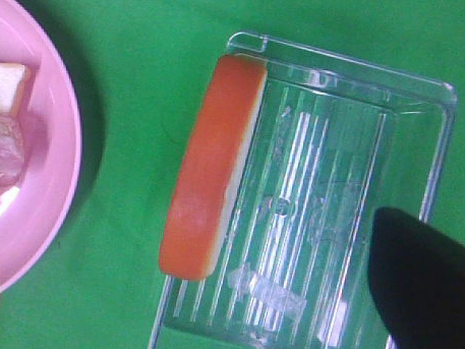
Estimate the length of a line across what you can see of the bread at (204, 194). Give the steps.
Physical span: about 9.3 cm
Endpoints: (181, 277), (244, 56)
Span in pixels = sqrt((244 - 181)^2 + (277 - 56)^2) = 230 px
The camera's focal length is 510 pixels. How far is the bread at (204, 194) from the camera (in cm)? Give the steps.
Depth = focal length * physical span / span in pixels = 510 * 9.3 / 230 = 20.6 cm
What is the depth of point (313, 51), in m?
0.290
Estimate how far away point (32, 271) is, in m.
0.323
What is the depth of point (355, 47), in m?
0.333
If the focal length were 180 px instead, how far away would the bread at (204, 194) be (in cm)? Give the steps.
Depth = focal length * physical span / span in pixels = 180 * 9.3 / 230 = 7.3 cm
